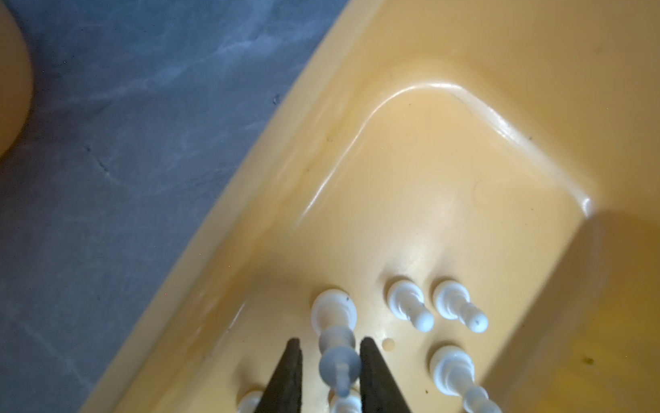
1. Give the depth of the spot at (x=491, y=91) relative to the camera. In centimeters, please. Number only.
11.3
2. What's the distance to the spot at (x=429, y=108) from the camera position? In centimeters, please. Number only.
11.9
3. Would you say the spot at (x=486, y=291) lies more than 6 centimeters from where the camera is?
yes
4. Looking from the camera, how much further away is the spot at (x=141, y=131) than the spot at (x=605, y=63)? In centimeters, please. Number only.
3.4
